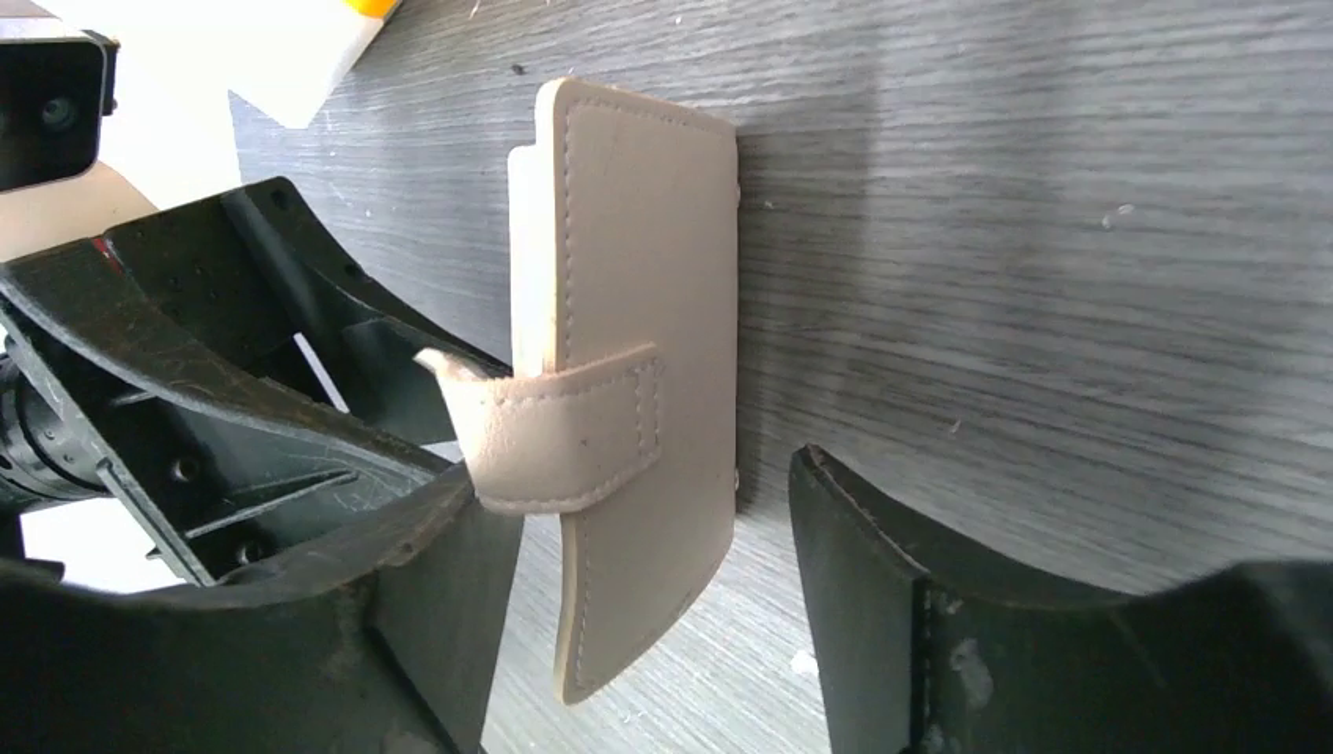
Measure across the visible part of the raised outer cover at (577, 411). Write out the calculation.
Actual size ≈ 11.4 cm
Edges: (576, 703), (579, 79)
Size in the image = √((579 - 576)² + (703 - 79)²) = 624 px
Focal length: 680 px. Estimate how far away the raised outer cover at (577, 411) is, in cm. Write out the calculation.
Distance from the camera = focal length × actual size / size in the image = 680 × 11.4 / 624 = 12.4 cm
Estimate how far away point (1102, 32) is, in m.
0.106
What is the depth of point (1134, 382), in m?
0.112
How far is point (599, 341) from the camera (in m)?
0.120
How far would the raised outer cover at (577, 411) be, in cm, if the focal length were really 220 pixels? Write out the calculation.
Distance from the camera = focal length × actual size / size in the image = 220 × 11.4 / 624 = 4.0 cm
